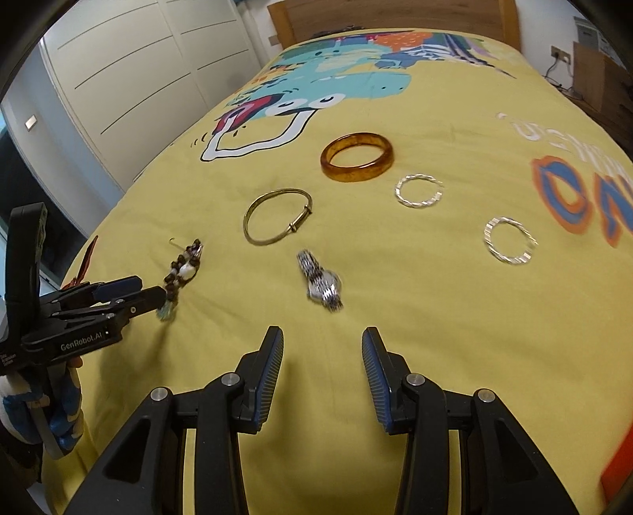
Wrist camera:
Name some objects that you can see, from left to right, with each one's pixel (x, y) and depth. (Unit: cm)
- thin gold bangle: [293, 227]; 19.7 cm
- amber bangle: [372, 170]; 20.4 cm

